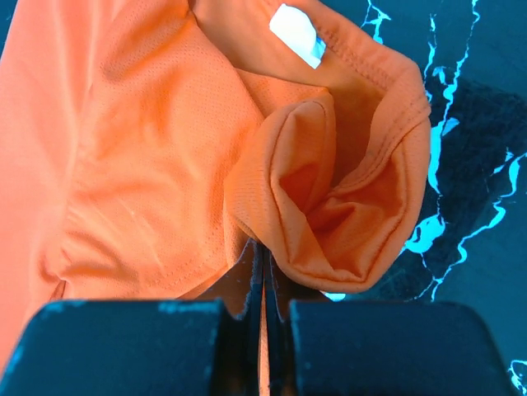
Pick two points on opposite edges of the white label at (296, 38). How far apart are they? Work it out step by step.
Real span ≈ 1.3 cm
Edges: (289, 47), (311, 22)
Span in the image = √((311 - 289)² + (47 - 22)²) = 33 px
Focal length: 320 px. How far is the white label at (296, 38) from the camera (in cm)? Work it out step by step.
Distance from the camera = focal length · real span / span in the image = 320 · 1.3 / 33 = 12.6 cm
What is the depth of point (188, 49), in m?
0.141
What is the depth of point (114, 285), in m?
0.182
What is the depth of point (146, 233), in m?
0.170
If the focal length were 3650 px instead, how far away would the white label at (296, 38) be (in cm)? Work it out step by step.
Distance from the camera = focal length · real span / span in the image = 3650 · 1.3 / 33 = 143.8 cm
